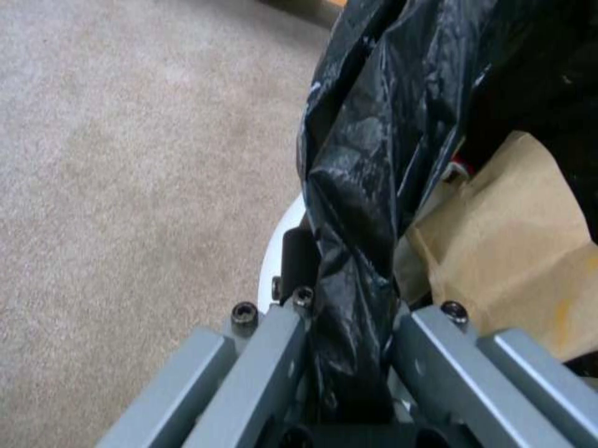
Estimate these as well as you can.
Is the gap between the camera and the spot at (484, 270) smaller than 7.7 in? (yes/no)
yes
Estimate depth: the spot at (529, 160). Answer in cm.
roughly 13.6 cm
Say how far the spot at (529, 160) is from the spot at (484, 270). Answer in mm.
roughly 43 mm
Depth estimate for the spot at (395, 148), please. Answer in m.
roughly 0.098 m
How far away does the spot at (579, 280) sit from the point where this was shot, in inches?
roughly 4.9 in
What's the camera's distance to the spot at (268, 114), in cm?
roughly 74.6 cm
